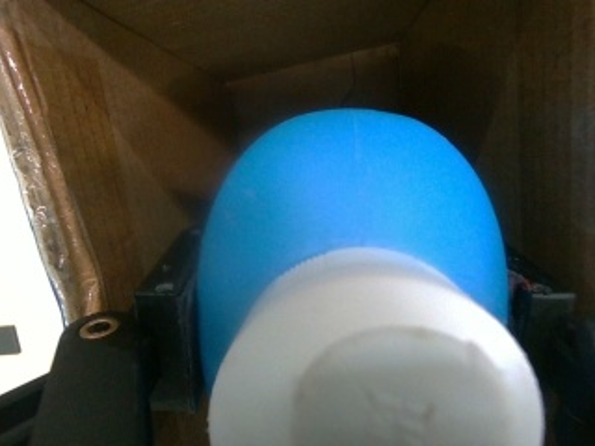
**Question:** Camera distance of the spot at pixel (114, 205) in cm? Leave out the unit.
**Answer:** 8.7

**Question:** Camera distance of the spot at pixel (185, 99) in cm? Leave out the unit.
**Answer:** 14.3

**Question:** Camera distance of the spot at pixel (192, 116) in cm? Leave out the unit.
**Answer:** 14.9

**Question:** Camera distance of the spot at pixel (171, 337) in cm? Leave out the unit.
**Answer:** 7.2

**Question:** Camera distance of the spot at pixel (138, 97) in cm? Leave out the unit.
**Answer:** 10.7

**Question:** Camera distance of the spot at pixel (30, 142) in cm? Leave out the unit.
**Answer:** 6.7

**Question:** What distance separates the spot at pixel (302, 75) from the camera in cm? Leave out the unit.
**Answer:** 21.5

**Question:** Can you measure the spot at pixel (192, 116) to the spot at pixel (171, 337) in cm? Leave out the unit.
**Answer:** 10.0

